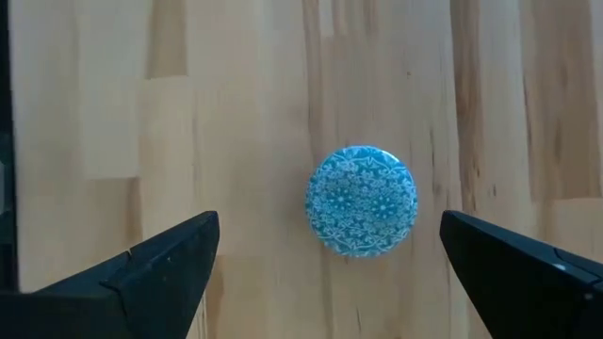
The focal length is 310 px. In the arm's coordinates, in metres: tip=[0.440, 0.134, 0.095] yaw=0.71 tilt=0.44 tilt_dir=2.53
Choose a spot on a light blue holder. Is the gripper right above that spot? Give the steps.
Light blue holder: pixel (361, 193)
Where the gripper would land: (338, 212)
Gap right in the image ≈ 0.011 m
Gap up in the image ≈ 0.010 m
Image right, in the arm's axes = (cos(yaw), sin(yaw)) = (cos(0.71), sin(0.71)) = (0.758, 0.652)
Image up, in the arm's axes = (-sin(yaw), cos(yaw)) = (-0.652, 0.758)
Move = gap right × image right + gap up × image up = 0.011 × (0.758, 0.652) + 0.010 × (-0.652, 0.758) = (0.002, 0.015) m
New position = tip + move = (0.440, 0.134) + (0.002, 0.015) = (0.442, 0.149) m
Length of the move = √(0.002² + 0.015²) = 0.015 m
Lined up (within 0.02 m)? 0.015 < 0.02, so yes
